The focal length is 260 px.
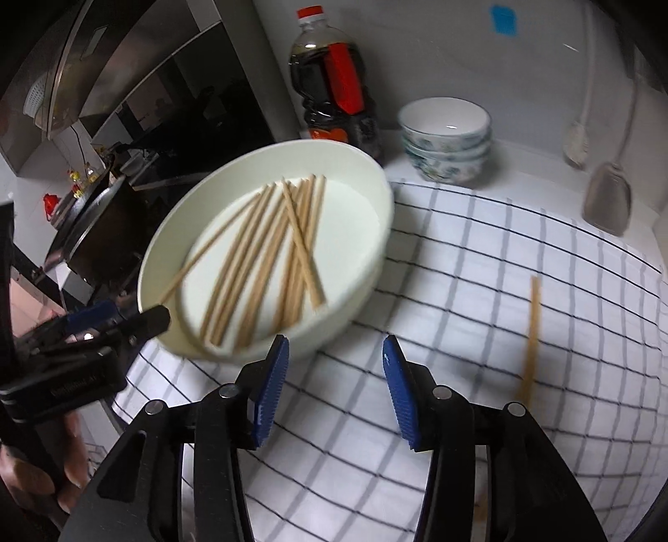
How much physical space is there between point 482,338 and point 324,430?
15.7 cm

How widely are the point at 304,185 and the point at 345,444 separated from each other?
0.299m

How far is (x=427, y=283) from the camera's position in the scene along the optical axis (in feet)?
0.780

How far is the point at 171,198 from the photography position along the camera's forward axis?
51.1cm

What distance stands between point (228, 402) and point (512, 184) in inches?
15.91

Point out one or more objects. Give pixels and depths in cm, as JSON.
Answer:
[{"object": "checked cloth", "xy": [459, 292], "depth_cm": 22.5}]

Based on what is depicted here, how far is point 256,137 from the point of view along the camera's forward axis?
367 mm

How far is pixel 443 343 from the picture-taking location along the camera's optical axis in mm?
205

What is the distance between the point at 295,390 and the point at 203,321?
0.125 m

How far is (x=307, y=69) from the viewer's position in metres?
0.223

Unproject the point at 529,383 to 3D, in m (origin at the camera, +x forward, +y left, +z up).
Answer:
(0.162, -0.167, -0.086)

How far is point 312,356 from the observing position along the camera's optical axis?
0.743ft

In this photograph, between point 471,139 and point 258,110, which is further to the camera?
point 258,110

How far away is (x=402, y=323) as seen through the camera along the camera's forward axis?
0.735ft

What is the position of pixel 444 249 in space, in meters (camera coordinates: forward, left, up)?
(0.253, -0.115, 0.037)

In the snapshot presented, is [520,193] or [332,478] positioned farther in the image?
[520,193]

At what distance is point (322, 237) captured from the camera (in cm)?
26.9

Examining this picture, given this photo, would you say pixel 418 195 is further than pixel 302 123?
No
